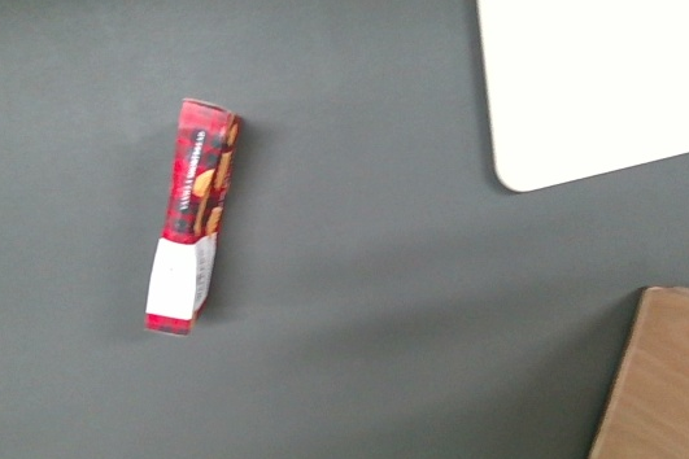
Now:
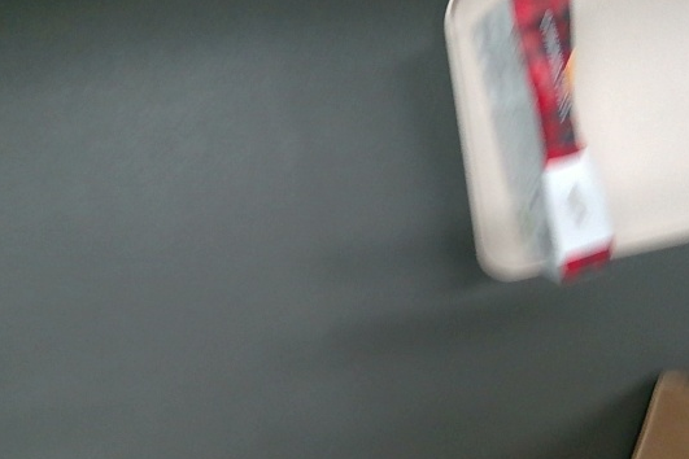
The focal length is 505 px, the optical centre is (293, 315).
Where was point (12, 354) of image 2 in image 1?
[64, 269]
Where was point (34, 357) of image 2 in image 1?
[86, 271]
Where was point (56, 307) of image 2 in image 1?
[109, 221]
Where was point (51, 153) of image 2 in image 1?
[110, 68]
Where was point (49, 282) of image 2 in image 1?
[104, 196]
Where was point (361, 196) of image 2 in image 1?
[400, 113]
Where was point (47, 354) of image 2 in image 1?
[99, 268]
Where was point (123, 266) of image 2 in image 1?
hidden
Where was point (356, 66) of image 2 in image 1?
out of view
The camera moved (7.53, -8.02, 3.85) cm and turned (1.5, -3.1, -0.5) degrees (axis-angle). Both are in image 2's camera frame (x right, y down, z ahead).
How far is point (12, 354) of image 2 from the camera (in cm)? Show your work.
Same point in image 1: (64, 269)
Lens distortion: small
With the camera's turn undone = (64, 269) rotated by (-1.5, 3.1, 0.5) degrees = (97, 281)
Shift in x = 97 - 12 = 85 px
Pixels from centre = 97 - 293 = -196 px
Depth = (focal length · move right - pixels from centre · move ahead) / shift = (505 · 7.53 - (-196) · 3.85) / 85 = (3802.65 - (-754.6)) / 85 = 4557.25 / 85 = 53.6 cm
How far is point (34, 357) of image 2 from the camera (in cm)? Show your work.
Same point in image 1: (86, 271)
Lens distortion: small
With the camera's turn undone = (86, 271) rotated by (-1.5, 3.1, 0.5) degrees = (118, 283)
Shift in x = 118 - 34 = 84 px
Pixels from centre = 118 - 293 = -175 px
Depth = (focal length · move right - pixels from centre · move ahead) / shift = (505 · 7.53 - (-175) · 3.85) / 84 = (3802.65 - (-673.75)) / 84 = 4476.4 / 84 = 53.3 cm
